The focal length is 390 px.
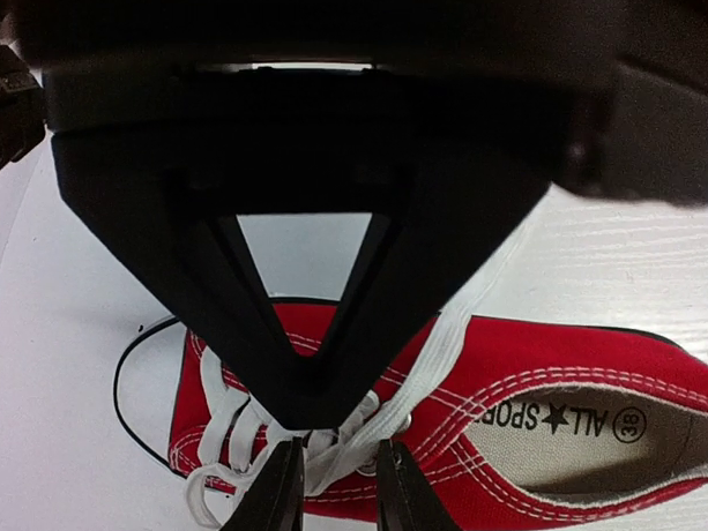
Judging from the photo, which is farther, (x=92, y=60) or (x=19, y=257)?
(x=19, y=257)

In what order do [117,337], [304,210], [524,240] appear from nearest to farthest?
[304,210]
[524,240]
[117,337]

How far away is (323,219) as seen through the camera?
0.653ft

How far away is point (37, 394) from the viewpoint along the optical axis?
0.806 ft

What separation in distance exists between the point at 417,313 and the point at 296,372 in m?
0.030

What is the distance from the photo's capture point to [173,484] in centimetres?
17.8

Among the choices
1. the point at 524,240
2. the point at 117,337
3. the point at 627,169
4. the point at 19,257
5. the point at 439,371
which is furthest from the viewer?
the point at 19,257

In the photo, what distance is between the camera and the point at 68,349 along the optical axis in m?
0.244

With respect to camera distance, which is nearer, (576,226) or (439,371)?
(439,371)

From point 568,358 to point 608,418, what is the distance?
4.7cm

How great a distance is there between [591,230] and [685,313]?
0.057 metres

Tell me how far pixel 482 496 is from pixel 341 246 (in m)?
0.131

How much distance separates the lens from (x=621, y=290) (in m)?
0.138

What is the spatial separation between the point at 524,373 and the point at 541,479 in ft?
0.187

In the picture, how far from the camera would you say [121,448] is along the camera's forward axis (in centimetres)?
19.7

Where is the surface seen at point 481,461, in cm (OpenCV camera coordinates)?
(3.3, 5.1, 9.1)

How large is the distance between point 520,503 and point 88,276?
1.021 ft

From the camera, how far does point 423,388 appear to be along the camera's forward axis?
0.100 metres

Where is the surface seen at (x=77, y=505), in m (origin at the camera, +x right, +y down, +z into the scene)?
(-0.195, 0.173, 0.196)

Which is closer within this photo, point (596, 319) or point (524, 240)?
point (596, 319)

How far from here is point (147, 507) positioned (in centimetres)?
17.8

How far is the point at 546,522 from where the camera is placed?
0.078m

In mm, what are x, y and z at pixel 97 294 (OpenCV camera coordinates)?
(-189, 23, 248)
